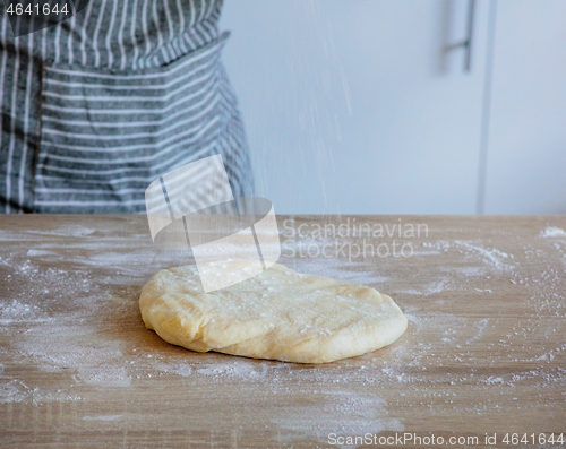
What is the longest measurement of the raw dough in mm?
260 mm

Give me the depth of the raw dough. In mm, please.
851 mm

